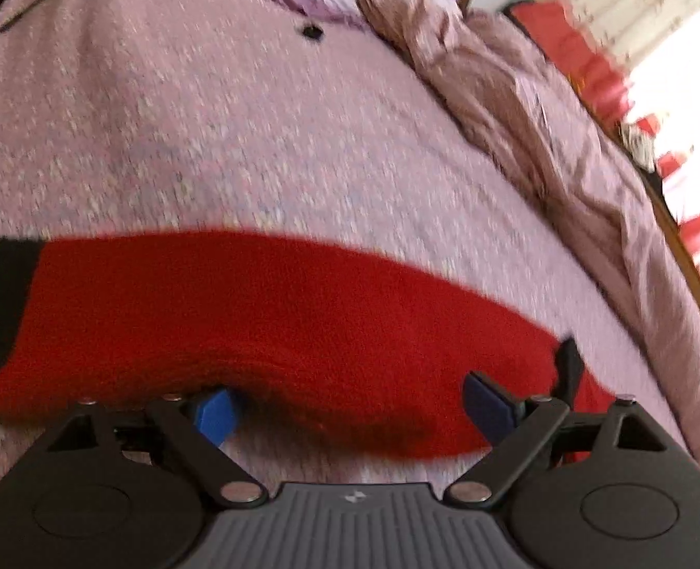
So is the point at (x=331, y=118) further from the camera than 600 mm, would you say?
no
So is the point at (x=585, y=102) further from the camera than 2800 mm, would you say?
no
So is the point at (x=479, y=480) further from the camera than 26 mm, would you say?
yes
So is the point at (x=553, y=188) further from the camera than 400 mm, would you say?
yes
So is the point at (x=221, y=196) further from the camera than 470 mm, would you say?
no
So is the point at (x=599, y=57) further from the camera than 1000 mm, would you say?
yes
